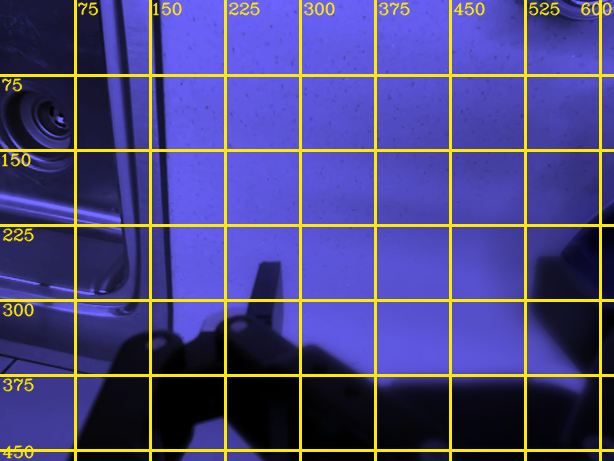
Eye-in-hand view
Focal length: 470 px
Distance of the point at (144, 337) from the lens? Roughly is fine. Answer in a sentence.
The z-distance from the camera to the point at (144, 337) is 11 cm.
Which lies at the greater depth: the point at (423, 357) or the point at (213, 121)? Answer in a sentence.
Of the two, the point at (423, 357) and the point at (213, 121), the farther is the point at (423, 357).
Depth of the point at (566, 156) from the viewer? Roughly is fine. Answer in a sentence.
From the viewpoint of this photo, the point at (566, 156) is 37 cm away.
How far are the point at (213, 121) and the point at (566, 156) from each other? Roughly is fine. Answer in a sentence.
Going straight from the point at (213, 121) to the point at (566, 156) covers 30 cm.
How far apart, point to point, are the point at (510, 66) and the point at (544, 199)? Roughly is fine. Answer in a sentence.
As the crow flies, the point at (510, 66) to the point at (544, 199) is 12 cm.
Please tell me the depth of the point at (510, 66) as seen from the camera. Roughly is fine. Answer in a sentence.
The estimated depth of the point at (510, 66) from the camera is 35 cm.
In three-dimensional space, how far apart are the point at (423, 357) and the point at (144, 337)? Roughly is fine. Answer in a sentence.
The point at (144, 337) lies at a distance from the point at (423, 357) of about 44 cm.
